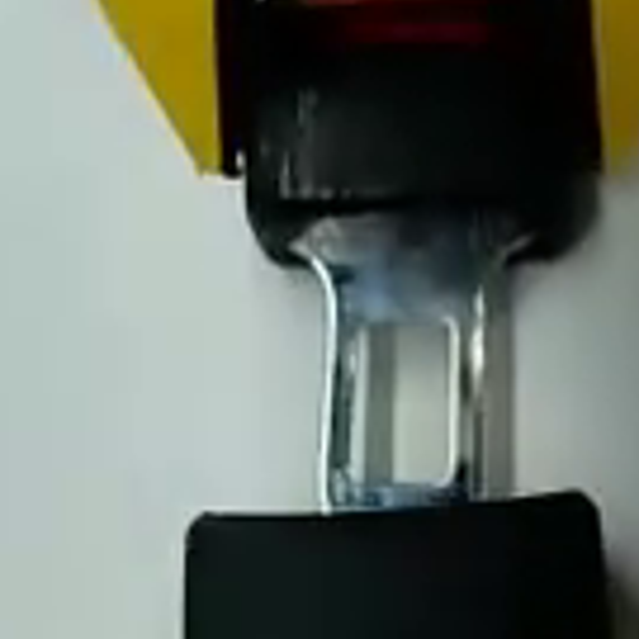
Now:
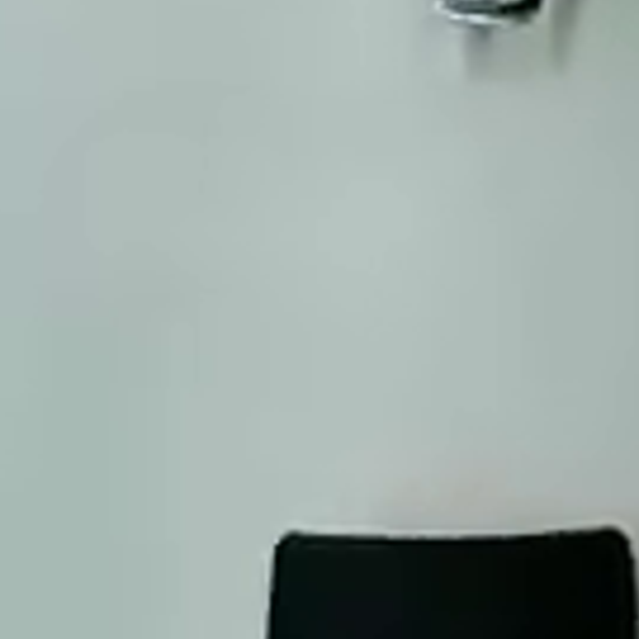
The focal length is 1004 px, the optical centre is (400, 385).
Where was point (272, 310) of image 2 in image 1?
[175, 278]
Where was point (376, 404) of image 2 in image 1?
[297, 378]
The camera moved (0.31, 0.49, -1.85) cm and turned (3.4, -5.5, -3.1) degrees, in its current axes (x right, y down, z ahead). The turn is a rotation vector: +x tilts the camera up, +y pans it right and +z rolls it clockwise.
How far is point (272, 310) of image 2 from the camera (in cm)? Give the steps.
Same point in image 1: (175, 278)
Lens distortion: small
Without the rotation = (175, 278) rotated by (-3.4, 5.5, 3.1) degrees = (280, 330)
Shift in y = 330 - 310 = 20 px
Pixels from centre = 330 - 385 = -55 px
Depth = (focal length × move down - pixels from centre × move ahead) / shift = (1004 × 0.49 - (-55) × (-1.85)) / 20 = (491.96 - 101.75) / 20 = 390.21 / 20 = 19.5 cm
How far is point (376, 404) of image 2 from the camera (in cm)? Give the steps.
Same point in image 1: (297, 378)
Lens distortion: small
Without the rotation = (297, 378) rotated by (-3.4, 5.5, 3.1) degrees = (393, 435)
Shift in y = 435 - 404 = 31 px
Pixels from centre = 435 - 385 = 50 px
Depth = (focal length × move down - pixels from centre × move ahead) / shift = (1004 × 0.49 - 50 × (-1.85)) / 31 = (491.96 - (-92.5)) / 31 = 584.46 / 31 = 18.9 cm
